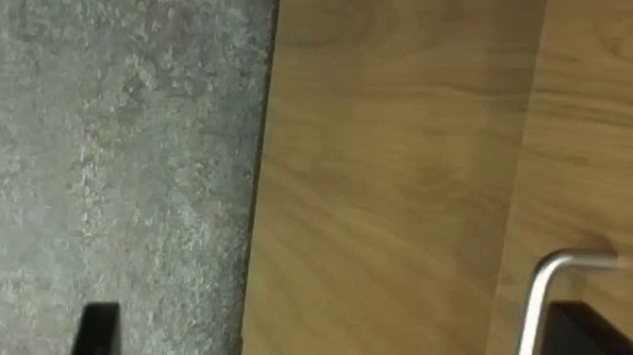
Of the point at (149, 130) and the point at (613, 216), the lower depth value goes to the point at (613, 216).
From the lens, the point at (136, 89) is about 99.0 cm away.
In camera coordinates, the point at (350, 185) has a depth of 63.3 cm.
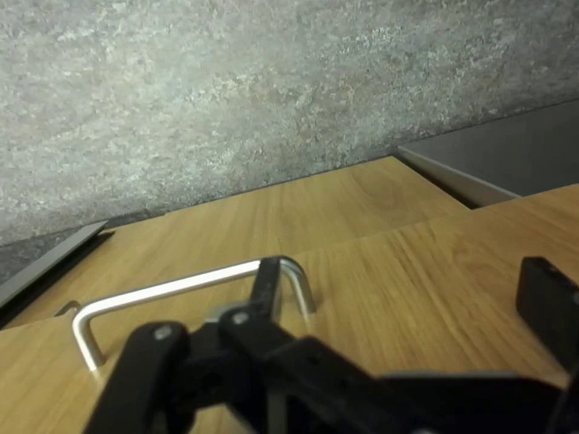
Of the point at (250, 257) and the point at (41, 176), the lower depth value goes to the point at (250, 257).
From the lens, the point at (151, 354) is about 10.2 cm away.
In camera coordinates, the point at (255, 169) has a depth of 94.0 cm.
